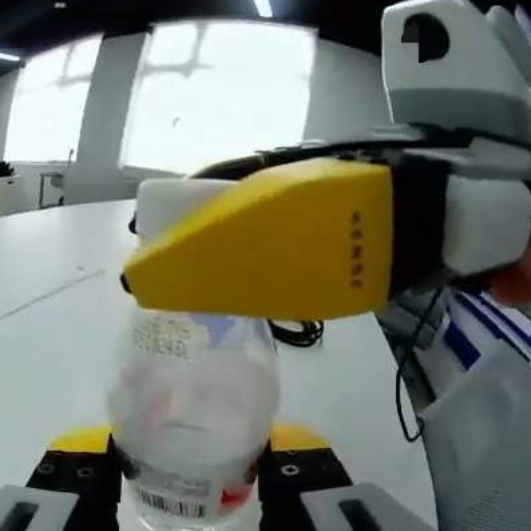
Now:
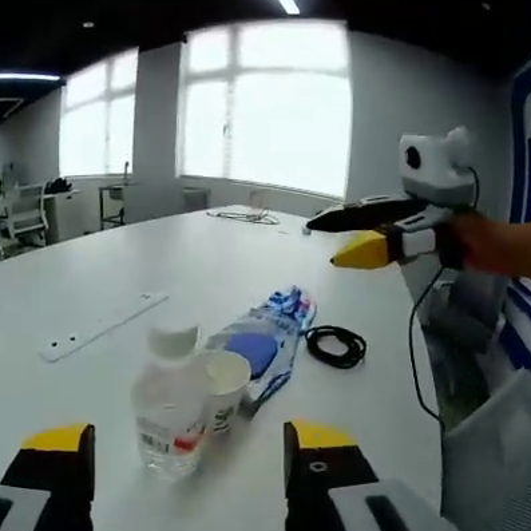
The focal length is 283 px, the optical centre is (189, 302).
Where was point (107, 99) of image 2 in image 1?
[62, 85]
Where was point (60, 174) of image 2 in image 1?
[4, 158]
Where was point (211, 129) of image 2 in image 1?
[161, 122]
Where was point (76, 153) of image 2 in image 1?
[23, 138]
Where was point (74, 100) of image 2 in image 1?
[29, 84]
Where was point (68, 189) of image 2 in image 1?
[10, 173]
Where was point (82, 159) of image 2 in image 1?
[27, 145]
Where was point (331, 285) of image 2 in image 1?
hidden
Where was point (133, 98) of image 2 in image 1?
[87, 85]
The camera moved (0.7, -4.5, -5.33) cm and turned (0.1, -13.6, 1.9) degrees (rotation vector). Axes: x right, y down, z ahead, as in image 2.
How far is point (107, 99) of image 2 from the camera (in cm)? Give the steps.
Same point in image 1: (62, 85)
Lens distortion: too large to triangulate
Estimated depth ≈ 294.9 cm
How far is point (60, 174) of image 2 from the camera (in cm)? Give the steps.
Same point in image 1: (4, 158)
Lens distortion: too large to triangulate
Estimated depth ≈ 396.8 cm
